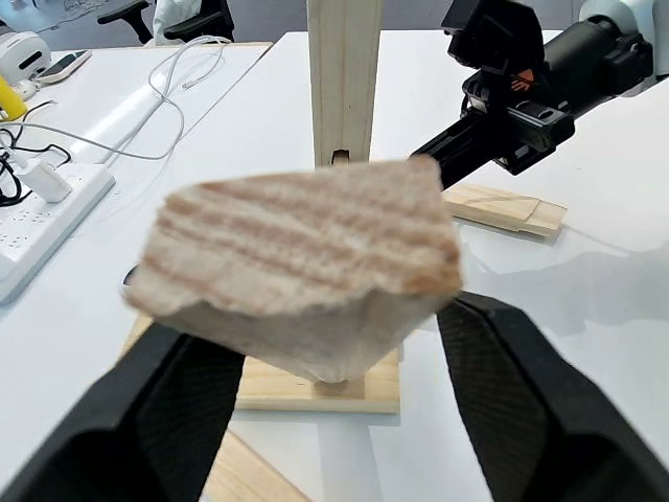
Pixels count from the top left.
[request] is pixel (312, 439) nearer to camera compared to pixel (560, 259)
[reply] Yes
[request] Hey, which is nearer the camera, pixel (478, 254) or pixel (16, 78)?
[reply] Pixel (478, 254)
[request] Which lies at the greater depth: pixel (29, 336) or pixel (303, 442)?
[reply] Pixel (29, 336)
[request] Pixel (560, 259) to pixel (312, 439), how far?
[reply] Roughly 26.9 cm
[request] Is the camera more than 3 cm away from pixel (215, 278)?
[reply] Yes
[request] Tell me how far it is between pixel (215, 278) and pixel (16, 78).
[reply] Roughly 110.0 cm
